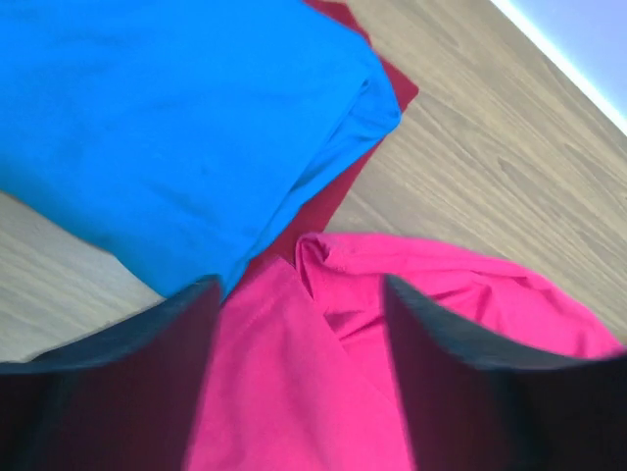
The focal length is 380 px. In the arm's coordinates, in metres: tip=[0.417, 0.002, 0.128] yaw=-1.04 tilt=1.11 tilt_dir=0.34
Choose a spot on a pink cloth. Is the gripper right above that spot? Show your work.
Pink cloth: pixel (301, 397)
Where the gripper would land: (252, 294)
Gap right in the picture ≈ 0.037 m
Gap up in the picture ≈ -0.067 m
Picture right, in the arm's axes = (cos(yaw), sin(yaw)) = (cos(-1.04), sin(-1.04)) = (0.506, -0.862)
Picture up, in the arm's axes = (-sin(yaw), cos(yaw)) = (0.862, 0.506)
Move = gap right × picture right + gap up × picture up = 0.037 × (0.506, -0.862) + (-0.067) × (0.862, 0.506) = (-0.039, -0.066) m
Goal = tip + move = (0.417, 0.002) + (-0.039, -0.066) = (0.378, -0.064) m
Distance to move = √((-0.039)² + (-0.066)²) = 0.077 m
Lined up (within 0.02 m)? 0.077 ≥ 0.02, so no
